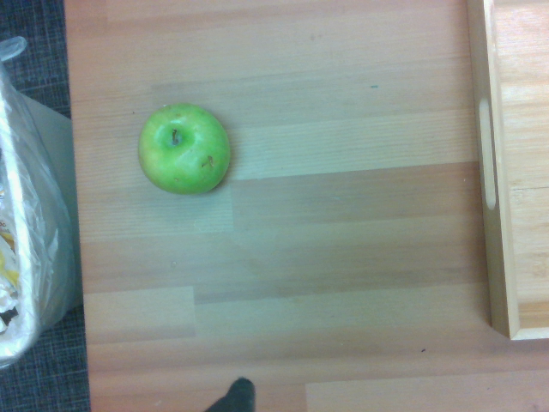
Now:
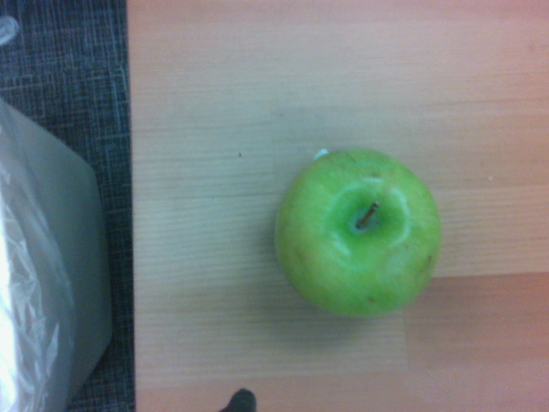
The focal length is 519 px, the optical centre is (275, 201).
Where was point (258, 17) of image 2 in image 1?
[141, 29]
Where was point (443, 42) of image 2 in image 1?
[252, 36]
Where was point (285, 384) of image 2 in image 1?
[160, 239]
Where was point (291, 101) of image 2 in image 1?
[163, 78]
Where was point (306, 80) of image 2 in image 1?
[172, 65]
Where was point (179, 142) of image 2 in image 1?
[99, 107]
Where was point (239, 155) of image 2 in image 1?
[134, 113]
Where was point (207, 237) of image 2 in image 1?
[116, 161]
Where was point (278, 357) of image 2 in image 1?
[156, 224]
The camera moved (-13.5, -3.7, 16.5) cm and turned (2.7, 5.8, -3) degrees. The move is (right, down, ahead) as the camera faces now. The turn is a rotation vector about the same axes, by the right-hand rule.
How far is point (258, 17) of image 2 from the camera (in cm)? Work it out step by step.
Match in image 1: (141, 29)
Lens distortion: small
Corrected for the turn = (141, 29) rotated by (-2.7, -5.8, 3) degrees = (95, 43)
Parallax in x = 95 - 258 = -163 px
Pixels from centre = 95 - 275 = -180 px
Depth = (focal length * move right - pixels from centre * move ahead) / parallax = (519 * (-13.5) - (-180) * 16.5) / (-163) = (-7006.5 - (-2970)) / (-163) = -4036.5 / (-163) = 24.8 cm
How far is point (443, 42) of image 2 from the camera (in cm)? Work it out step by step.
Match in image 1: (252, 36)
Lens distortion: small
Corrected for the turn = (252, 36) rotated by (-2.7, -5.8, 3) degrees = (208, 59)
Parallax in x = 208 - 443 = -235 px
Pixels from centre = 208 - 275 = -67 px
Depth = (focal length * move right - pixels from centre * move ahead) / parallax = (519 * (-13.5) - (-67) * 16.5) / (-235) = (-7006.5 - (-1105.5)) / (-235) = -5901 / (-235) = 25.1 cm
